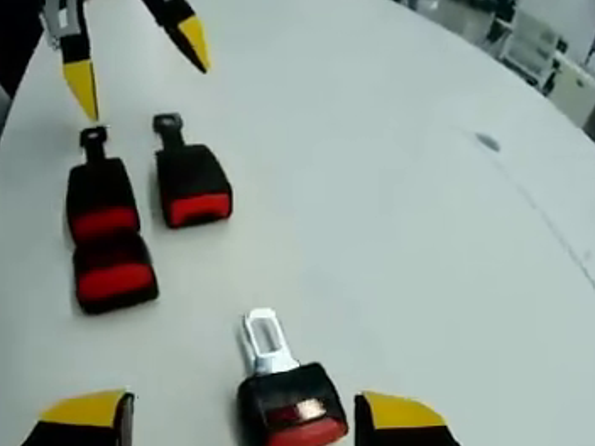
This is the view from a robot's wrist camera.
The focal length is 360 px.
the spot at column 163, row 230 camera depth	25.2 cm.
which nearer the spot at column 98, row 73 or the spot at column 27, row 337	The spot at column 27, row 337.
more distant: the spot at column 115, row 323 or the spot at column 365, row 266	The spot at column 365, row 266.
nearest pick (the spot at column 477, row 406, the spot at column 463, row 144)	The spot at column 477, row 406.
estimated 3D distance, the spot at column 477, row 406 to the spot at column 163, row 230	26.7 cm.
